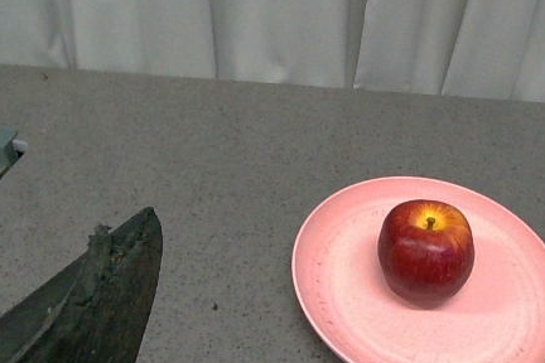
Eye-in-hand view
how far to the apple located at column 425, row 250 from gripper tips in each direction
I need it in centimeters. Use signs: + is right and down and forward. 7.0, 19.9, 20.5
How far forward must the end effector still travel before its fingertips draw level with the salmon-pink plate located at column 476, row 348? I need it in centimeters. 17.2
Do I correct left or right to get aligned with the salmon-pink plate located at column 476, row 348? right
